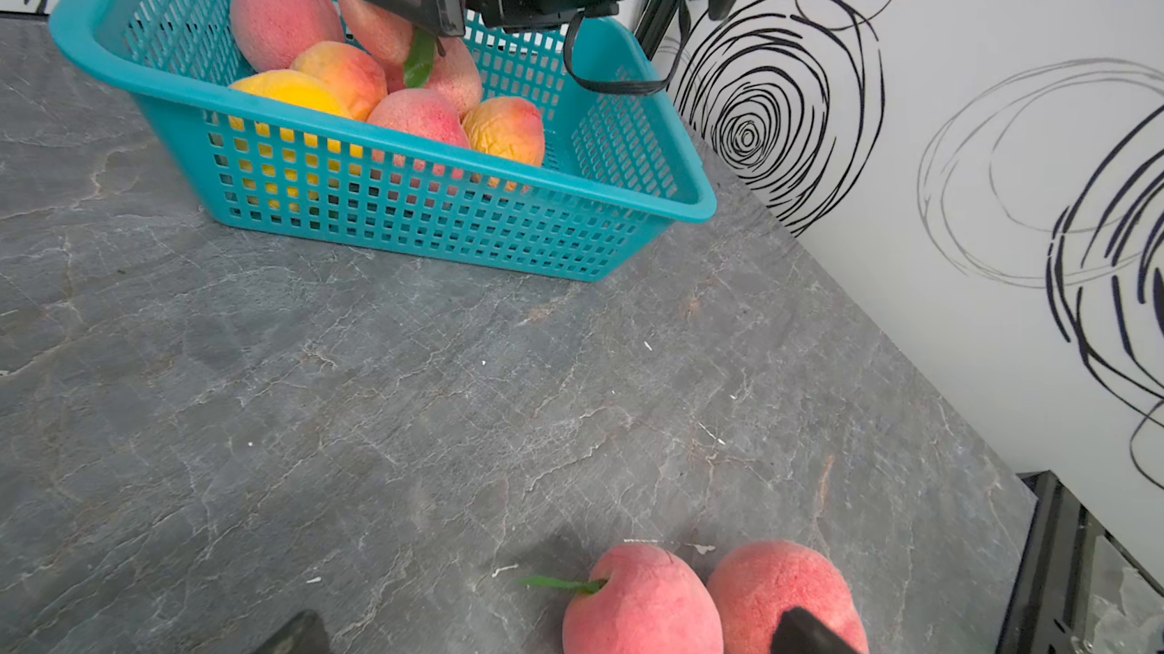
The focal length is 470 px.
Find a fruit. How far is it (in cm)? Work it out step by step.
Pixel: (644, 648)
Edge pixels: (563, 640), (721, 640)
Apparent size = 721 − 563 = 158 px
Physical size ≈ 6.9 cm
Depth = focal length × physical size ÷ apparent size = 470 × 6.9 ÷ 158 = 20.5 cm
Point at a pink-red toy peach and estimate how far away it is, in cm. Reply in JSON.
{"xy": [281, 12], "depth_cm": 32.4}
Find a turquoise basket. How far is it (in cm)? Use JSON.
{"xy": [295, 172], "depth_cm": 26.1}
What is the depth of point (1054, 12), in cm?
43.0
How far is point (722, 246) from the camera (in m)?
0.514
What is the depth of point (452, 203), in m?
0.290
